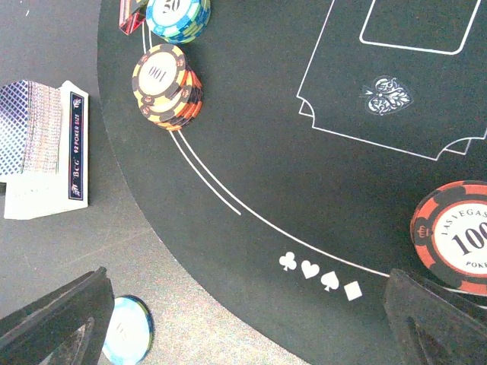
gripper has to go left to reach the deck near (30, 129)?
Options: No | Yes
Yes
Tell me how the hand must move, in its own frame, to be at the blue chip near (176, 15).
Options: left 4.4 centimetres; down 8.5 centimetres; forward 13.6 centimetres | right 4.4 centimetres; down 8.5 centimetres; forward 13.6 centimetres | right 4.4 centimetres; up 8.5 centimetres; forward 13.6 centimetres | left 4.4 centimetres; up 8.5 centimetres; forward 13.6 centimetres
left 4.4 centimetres; up 8.5 centimetres; forward 13.6 centimetres
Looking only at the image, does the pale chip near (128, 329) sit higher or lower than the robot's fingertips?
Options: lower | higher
lower
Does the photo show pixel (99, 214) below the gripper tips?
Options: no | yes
no
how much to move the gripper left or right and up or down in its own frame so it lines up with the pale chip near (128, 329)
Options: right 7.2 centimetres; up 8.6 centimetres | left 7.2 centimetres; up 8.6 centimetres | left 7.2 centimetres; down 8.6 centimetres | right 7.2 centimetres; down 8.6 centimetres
left 7.2 centimetres; down 8.6 centimetres
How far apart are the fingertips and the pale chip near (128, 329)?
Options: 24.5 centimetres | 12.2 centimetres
12.2 centimetres
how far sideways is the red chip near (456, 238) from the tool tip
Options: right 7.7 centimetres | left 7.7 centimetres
right 7.7 centimetres
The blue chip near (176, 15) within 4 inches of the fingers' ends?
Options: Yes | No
No
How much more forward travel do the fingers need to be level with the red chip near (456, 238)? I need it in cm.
2.0 centimetres
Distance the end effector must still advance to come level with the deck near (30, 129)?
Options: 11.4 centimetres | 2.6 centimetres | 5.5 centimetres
11.4 centimetres
